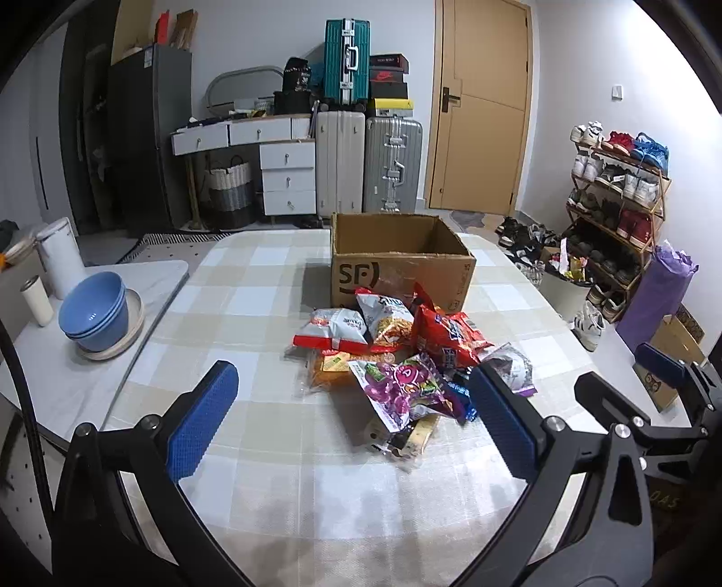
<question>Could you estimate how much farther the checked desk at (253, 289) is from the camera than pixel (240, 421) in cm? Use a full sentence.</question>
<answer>The checked desk at (253, 289) is farther from the camera than pixel (240, 421) by 20.4 centimeters.</answer>
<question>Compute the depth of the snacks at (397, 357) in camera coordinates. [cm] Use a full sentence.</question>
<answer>In camera coordinates, the snacks at (397, 357) has a depth of 32.2 centimeters.</answer>
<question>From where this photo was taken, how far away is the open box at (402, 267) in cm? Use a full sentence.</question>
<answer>In camera coordinates, the open box at (402, 267) has a depth of 37.1 centimeters.</answer>
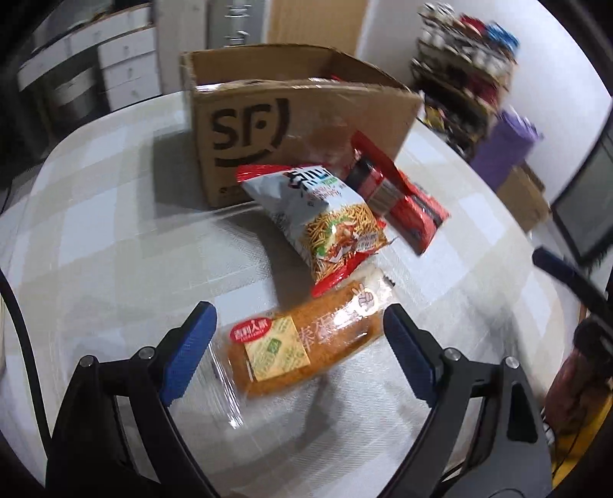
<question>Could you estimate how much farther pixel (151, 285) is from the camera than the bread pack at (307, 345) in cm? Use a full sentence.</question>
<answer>Pixel (151, 285) is farther from the camera than the bread pack at (307, 345) by 2.6 centimeters.</answer>
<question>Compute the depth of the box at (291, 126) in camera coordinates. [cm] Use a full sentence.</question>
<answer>In camera coordinates, the box at (291, 126) has a depth of 15.5 centimeters.</answer>
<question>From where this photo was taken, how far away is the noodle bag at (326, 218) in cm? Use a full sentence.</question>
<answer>In camera coordinates, the noodle bag at (326, 218) has a depth of 13.8 centimeters.</answer>
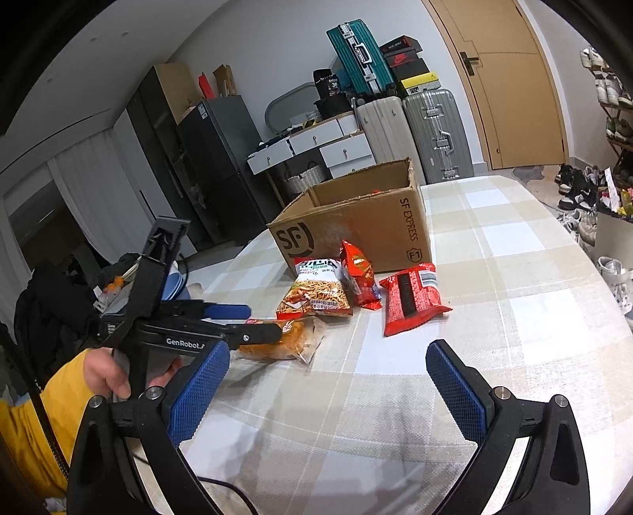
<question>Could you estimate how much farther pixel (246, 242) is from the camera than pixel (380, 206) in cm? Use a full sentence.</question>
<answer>Pixel (246, 242) is farther from the camera than pixel (380, 206) by 207.9 centimeters.</answer>
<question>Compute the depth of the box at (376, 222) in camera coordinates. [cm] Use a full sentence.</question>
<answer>In camera coordinates, the box at (376, 222) has a depth of 25.9 centimeters.</answer>
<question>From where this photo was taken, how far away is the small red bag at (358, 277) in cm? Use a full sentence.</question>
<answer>In camera coordinates, the small red bag at (358, 277) has a depth of 23.5 centimeters.</answer>
